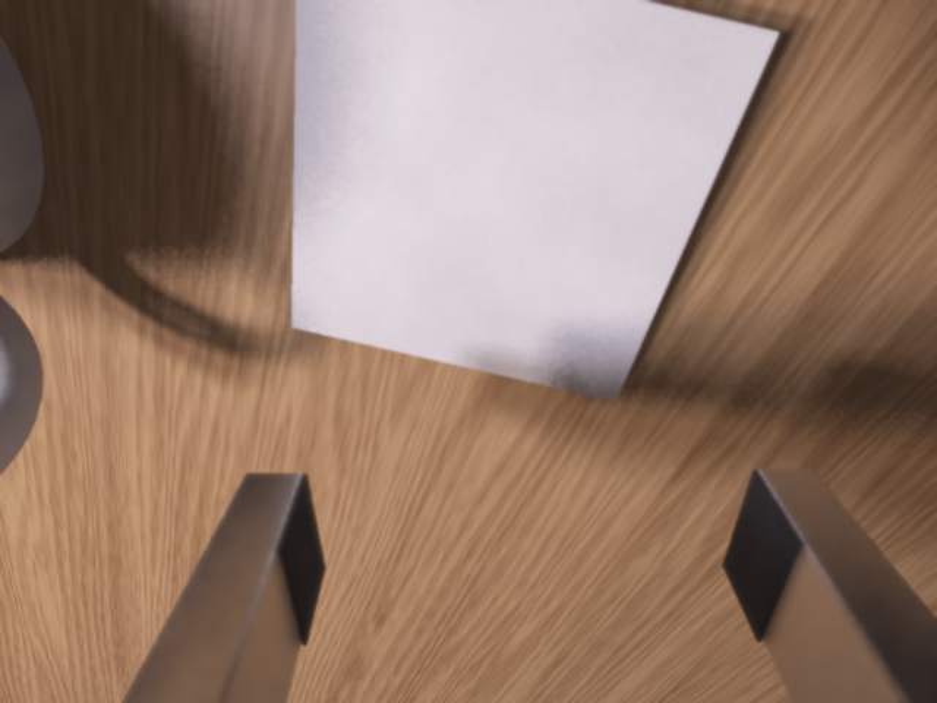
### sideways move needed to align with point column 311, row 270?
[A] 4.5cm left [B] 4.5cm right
A

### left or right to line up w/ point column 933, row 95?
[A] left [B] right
B

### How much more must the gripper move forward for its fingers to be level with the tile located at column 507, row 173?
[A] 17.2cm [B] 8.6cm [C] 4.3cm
C

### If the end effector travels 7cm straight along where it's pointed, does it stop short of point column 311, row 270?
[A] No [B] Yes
A

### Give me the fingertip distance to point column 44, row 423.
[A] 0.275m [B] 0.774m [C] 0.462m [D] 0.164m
D

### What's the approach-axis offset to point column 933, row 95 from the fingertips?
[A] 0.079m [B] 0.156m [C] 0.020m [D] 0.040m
D

